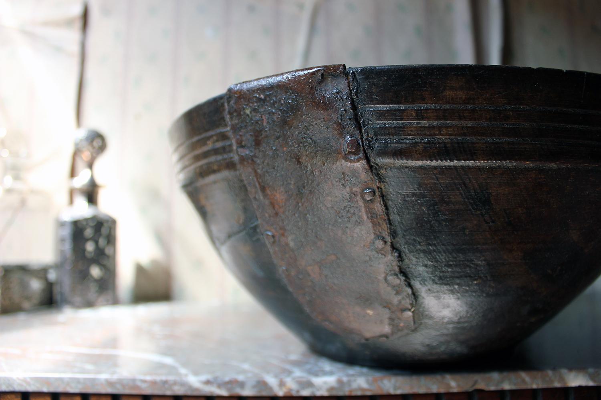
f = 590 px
The actual length of the embossed metal flask is close to 200 mm.
A grasp on the embossed metal flask requires a jaw opening of about 63 mm.
